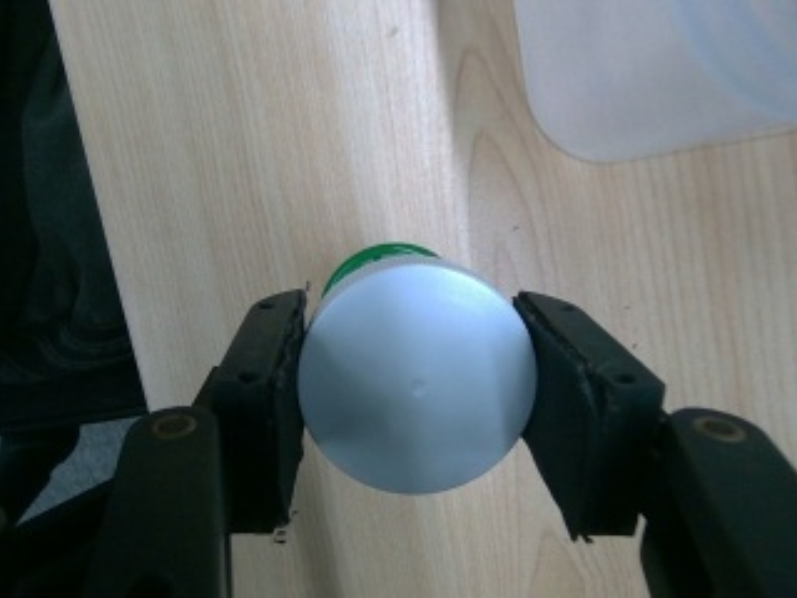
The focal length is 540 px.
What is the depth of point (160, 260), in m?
0.187
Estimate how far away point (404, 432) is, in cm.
8.9
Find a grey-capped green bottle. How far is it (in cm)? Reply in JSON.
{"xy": [409, 389], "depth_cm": 8.7}
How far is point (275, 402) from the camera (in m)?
0.073
